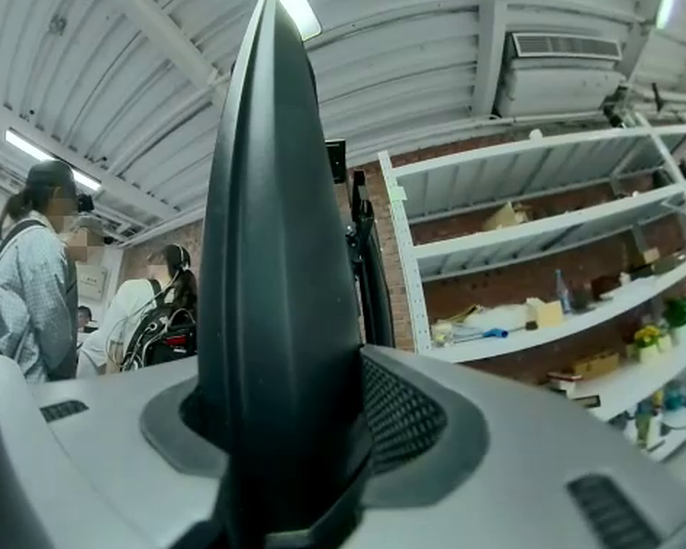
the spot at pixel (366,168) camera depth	1807 millimetres.
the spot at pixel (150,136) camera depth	1399 millimetres.
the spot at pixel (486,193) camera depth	1268 millimetres.
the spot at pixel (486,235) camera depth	834 millimetres.
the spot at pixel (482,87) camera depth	1266 millimetres.
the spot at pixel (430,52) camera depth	1101 millimetres.
